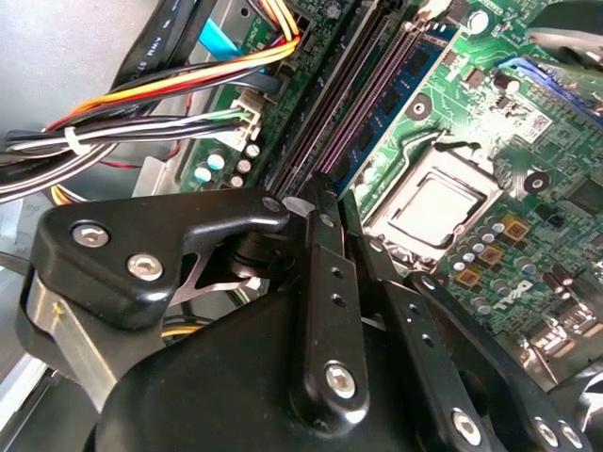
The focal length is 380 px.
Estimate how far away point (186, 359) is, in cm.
6.4
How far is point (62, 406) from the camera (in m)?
0.210
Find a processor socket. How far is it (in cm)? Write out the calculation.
Pixel: (447, 192)
Endpoints: (397, 245), (473, 162)
Apparent span = √((473 − 397)² + (245 − 162)²) = 113 px
Actual span ≈ 5.6 cm
Depth = focal length × actual span / apparent span = 380 × 5.6 / 113 = 18.8 cm
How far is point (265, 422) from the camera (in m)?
0.060
